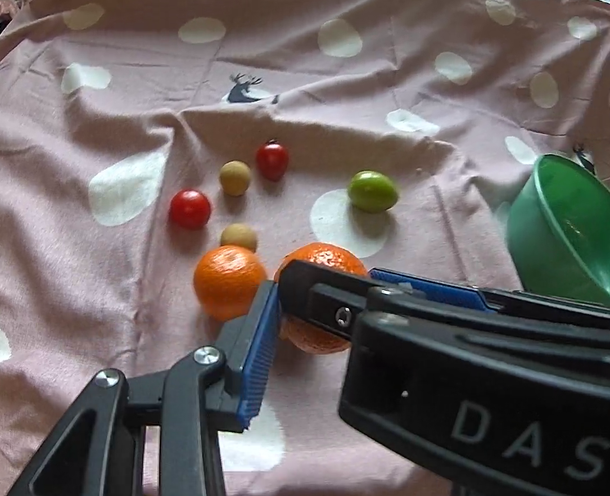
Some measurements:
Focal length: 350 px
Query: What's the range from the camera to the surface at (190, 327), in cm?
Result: About 20.5 cm from the camera.
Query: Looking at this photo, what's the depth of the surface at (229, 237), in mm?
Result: Close to 228 mm.
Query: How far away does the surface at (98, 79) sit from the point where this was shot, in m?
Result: Its depth is about 0.297 m.
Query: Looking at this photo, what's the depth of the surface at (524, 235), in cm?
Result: 26.1 cm, roughly.
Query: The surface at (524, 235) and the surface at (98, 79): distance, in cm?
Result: Roughly 46.0 cm in a straight line.
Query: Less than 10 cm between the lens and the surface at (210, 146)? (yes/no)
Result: no
